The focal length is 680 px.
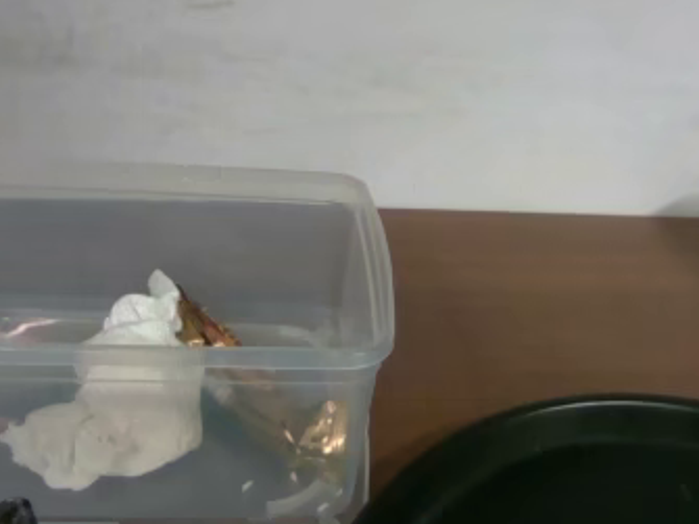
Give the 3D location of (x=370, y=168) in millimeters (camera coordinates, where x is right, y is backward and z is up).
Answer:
(20, -618, 84)

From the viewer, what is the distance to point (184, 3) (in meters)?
0.54

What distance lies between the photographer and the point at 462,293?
50.6 cm

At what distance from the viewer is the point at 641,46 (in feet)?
1.94

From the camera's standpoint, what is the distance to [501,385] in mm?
409

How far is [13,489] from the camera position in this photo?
0.27 m

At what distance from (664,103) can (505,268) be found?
0.23 metres

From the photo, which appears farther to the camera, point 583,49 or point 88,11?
point 583,49

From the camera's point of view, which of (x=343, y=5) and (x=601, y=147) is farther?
(x=601, y=147)

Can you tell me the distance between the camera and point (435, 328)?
46.0cm

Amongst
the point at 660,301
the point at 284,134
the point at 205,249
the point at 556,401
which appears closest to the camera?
the point at 556,401

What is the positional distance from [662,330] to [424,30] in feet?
1.00

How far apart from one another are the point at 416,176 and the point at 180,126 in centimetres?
21.1

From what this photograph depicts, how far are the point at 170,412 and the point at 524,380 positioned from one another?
0.24 m

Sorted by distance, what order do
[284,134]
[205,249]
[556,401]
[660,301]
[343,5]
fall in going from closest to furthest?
[556,401] < [205,249] < [660,301] < [343,5] < [284,134]

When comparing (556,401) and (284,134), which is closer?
(556,401)

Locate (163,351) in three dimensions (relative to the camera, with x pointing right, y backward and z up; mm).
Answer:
(-64, -237, -31)

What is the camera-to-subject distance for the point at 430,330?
45.6 centimetres

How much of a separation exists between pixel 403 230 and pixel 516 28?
7.67 inches

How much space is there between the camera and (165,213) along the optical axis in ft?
1.34

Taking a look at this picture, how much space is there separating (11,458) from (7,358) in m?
0.05

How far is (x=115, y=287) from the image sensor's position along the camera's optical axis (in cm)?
42.9

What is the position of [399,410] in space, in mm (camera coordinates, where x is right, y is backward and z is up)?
(29, -383, -85)
